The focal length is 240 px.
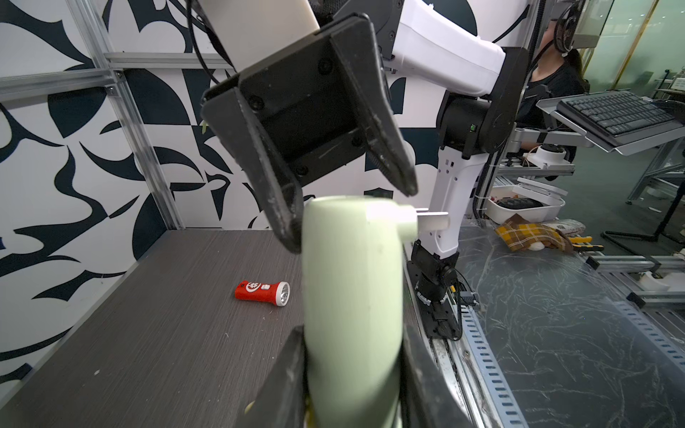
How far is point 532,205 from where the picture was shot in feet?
2.592

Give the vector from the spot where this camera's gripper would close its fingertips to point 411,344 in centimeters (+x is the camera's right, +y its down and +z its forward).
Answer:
(2.1, -0.6, -1.4)

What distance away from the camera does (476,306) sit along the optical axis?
0.550 m

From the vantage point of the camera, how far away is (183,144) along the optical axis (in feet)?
2.353

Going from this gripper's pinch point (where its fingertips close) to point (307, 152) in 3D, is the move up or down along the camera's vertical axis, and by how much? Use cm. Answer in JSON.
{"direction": "up", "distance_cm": 8.2}

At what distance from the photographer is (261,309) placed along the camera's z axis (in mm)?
539

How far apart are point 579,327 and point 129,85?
121.3cm

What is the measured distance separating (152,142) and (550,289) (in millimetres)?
1150

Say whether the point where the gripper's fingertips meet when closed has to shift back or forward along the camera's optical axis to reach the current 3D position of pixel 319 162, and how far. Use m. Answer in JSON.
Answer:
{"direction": "forward", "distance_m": 0.060}

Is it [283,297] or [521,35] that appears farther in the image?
[521,35]

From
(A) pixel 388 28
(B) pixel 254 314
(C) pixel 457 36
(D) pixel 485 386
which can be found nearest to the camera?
(A) pixel 388 28

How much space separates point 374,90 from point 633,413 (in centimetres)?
64.2

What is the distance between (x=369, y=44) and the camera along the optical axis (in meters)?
0.111

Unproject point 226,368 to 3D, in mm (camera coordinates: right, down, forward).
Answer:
(-225, 279, 437)

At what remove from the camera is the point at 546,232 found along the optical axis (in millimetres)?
692

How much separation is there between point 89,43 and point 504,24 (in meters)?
0.987

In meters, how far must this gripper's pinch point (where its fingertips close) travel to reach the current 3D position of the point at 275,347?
0.453

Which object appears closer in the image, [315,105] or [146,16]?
[315,105]

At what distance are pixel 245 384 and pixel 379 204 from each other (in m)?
0.488

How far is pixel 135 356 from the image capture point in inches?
17.86

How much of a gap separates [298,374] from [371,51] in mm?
125

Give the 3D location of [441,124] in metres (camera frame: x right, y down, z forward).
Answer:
(0.151, -0.125, 0.395)

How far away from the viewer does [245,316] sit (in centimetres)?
52.3

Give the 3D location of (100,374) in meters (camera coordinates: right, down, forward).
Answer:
(-0.444, 0.282, 0.427)

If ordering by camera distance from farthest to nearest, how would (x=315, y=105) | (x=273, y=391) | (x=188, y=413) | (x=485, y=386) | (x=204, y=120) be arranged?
(x=485, y=386), (x=188, y=413), (x=315, y=105), (x=204, y=120), (x=273, y=391)

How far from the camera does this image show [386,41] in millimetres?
223

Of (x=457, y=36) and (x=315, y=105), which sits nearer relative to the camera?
(x=315, y=105)
